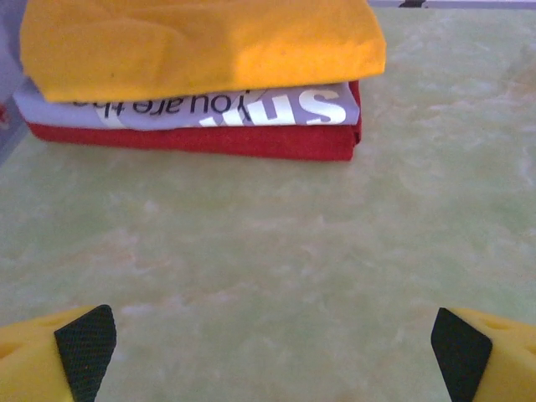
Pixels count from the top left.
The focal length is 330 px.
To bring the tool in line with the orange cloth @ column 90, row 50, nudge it left.
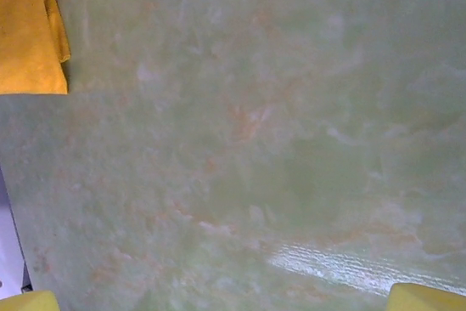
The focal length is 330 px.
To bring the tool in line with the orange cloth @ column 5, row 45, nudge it left.
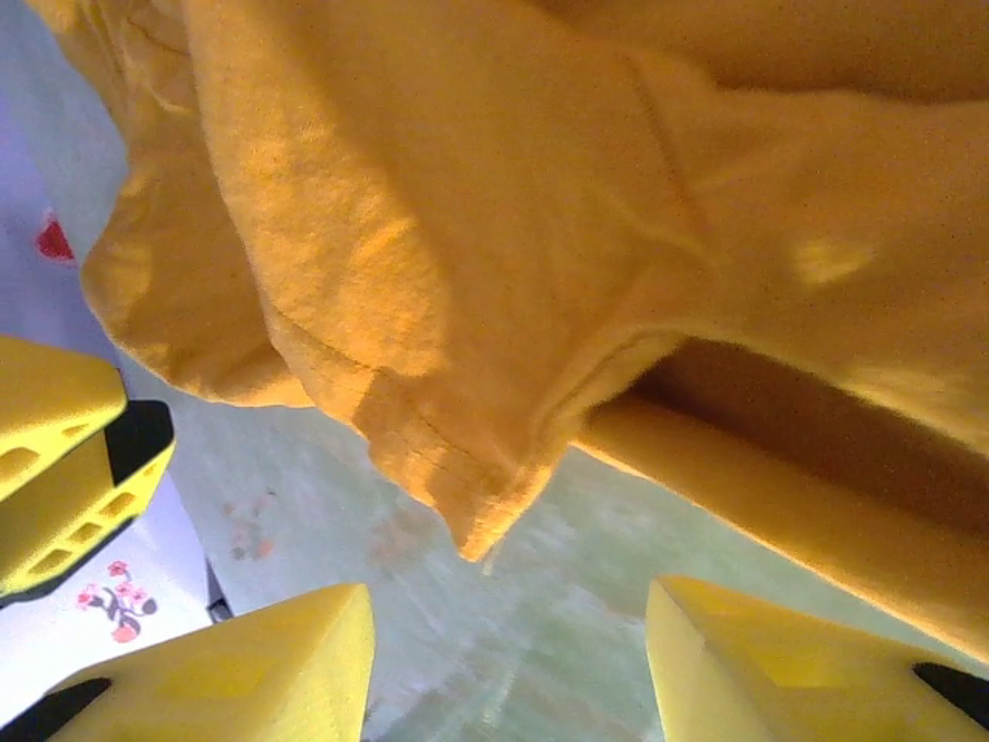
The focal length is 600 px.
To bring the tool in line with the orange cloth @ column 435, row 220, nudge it left.
